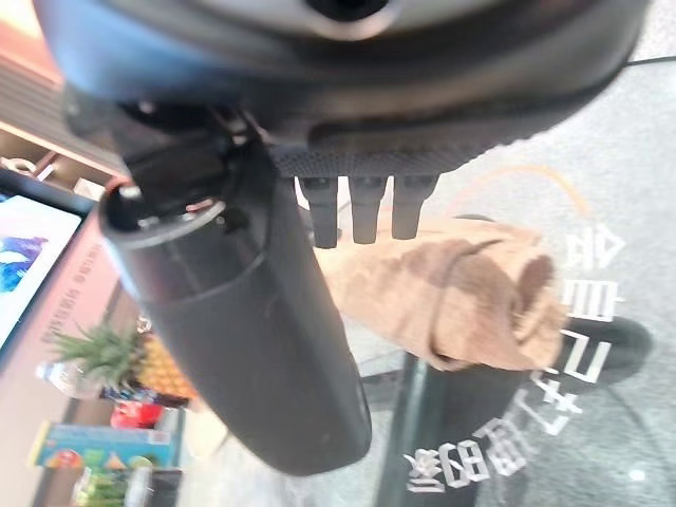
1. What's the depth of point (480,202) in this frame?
~25.2 centimeters
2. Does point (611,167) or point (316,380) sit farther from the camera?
Point (611,167)
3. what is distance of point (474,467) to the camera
~18.1 centimeters
